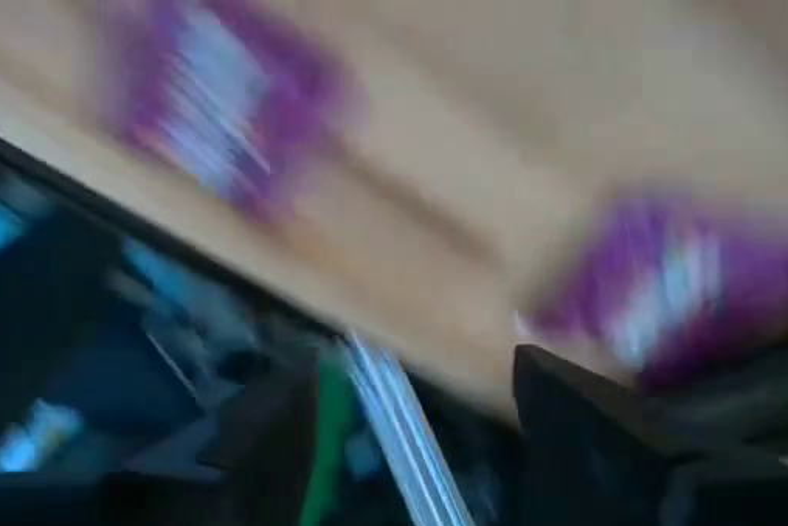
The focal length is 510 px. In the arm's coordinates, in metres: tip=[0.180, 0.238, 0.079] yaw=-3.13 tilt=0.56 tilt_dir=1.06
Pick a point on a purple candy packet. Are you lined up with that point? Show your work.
Purple candy packet: pixel (691, 278)
Where the gripper would land: (493, 150)
Error right in the image: about 0.078 m
Error up in the image: about -0.038 m
Image right, in the arm's axes = (cos(yaw), sin(yaw)) = (cos(-3.13), sin(-3.13)) = (-1.000, -0.012)
Image up, in the arm's axes = (-sin(yaw), cos(yaw)) = (0.012, -1.000)
Move = error right * image right + error up * image up = 0.078 * (-1.000, -0.012) + (-0.038) * (0.012, -1.000) = (-0.078, 0.037) m
Goal = tip + move = (0.180, 0.238) + (-0.078, 0.037) = (0.102, 0.275) m
Length of the move = sqrt((-0.078)^2 + 0.037^2) = 0.086 m
Lined up (within 0.02 m)? 0.086 >= 0.02, so no
